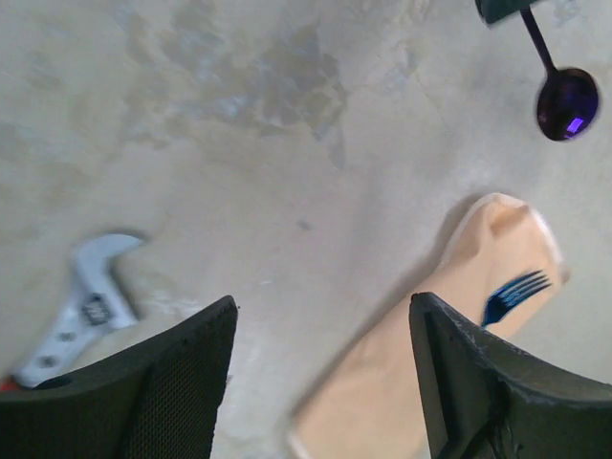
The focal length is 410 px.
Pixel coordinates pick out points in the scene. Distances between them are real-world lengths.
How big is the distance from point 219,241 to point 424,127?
187 millimetres

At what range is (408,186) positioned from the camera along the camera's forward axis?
33.1 centimetres

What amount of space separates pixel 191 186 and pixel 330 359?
0.171 metres

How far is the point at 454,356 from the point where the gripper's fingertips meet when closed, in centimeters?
5.4

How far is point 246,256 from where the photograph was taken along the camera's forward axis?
0.321 metres

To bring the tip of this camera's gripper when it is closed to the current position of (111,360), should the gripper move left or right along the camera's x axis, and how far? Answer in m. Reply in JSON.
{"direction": "left", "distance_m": 0.050}

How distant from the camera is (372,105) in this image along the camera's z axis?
328 millimetres

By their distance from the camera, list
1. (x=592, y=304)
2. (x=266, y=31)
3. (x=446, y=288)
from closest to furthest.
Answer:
1. (x=446, y=288)
2. (x=266, y=31)
3. (x=592, y=304)

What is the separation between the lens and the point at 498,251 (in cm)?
30.5

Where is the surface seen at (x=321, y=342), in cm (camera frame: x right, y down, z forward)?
(1.3, 9.0, 32.6)

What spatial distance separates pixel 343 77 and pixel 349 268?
152 millimetres

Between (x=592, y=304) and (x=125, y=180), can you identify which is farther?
(x=592, y=304)

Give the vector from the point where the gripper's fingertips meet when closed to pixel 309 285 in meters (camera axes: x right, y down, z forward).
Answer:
(-0.005, 0.018, 0.177)

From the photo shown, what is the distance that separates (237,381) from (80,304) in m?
0.123

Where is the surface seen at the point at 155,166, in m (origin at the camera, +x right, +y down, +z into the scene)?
(-0.110, -0.046, 0.316)

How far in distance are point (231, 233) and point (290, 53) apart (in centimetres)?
14.7

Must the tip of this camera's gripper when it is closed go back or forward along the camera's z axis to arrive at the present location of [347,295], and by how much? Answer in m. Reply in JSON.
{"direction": "forward", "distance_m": 0.179}

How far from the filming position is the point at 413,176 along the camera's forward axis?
0.331 metres

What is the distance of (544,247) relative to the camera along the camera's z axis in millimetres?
311

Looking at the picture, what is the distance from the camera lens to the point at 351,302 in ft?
1.075

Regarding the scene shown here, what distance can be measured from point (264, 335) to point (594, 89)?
0.901 feet

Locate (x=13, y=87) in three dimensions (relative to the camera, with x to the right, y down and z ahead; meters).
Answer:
(-0.202, -0.099, 0.309)

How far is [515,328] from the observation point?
0.336 m

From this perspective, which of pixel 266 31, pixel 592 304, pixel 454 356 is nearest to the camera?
pixel 454 356

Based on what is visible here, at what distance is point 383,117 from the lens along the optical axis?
0.329 meters

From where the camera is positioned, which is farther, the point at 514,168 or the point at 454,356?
the point at 514,168
